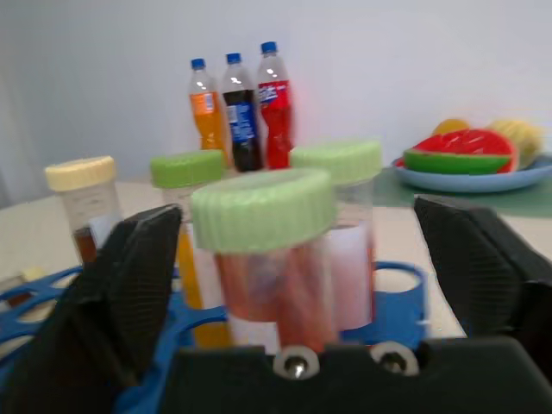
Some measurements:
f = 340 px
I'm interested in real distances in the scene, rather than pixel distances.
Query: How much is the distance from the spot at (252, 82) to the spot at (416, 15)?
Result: 12.9 in
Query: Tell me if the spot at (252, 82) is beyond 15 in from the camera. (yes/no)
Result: yes
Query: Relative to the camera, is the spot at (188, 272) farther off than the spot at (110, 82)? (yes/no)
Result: no
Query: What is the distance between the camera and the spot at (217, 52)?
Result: 28.4 in
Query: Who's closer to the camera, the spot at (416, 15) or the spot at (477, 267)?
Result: the spot at (477, 267)
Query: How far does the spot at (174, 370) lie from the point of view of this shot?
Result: 2.0 in
